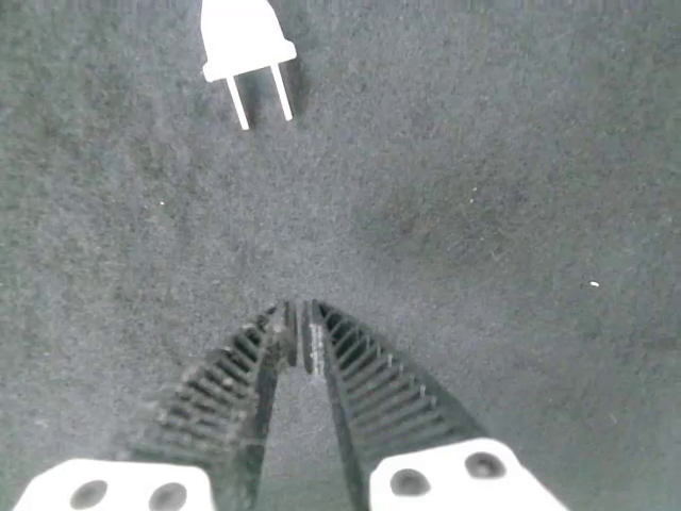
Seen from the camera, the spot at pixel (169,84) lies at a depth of 0.137 metres.
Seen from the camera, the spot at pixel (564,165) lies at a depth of 0.148 metres.
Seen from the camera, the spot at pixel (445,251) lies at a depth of 0.154 metres.
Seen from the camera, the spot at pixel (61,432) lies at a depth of 0.168 metres.
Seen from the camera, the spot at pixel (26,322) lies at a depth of 0.155 metres.
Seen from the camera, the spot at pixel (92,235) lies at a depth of 0.148 metres.
